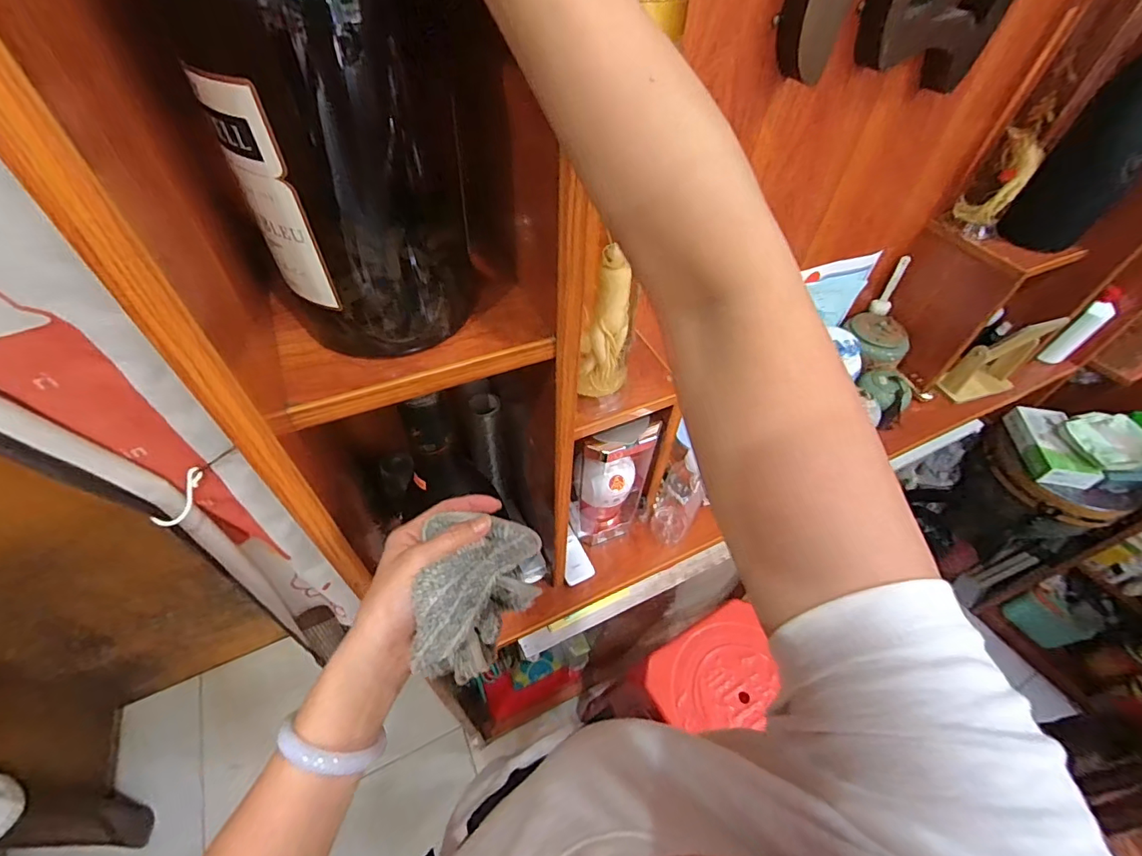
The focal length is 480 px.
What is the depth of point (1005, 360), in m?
0.996
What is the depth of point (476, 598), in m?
0.289
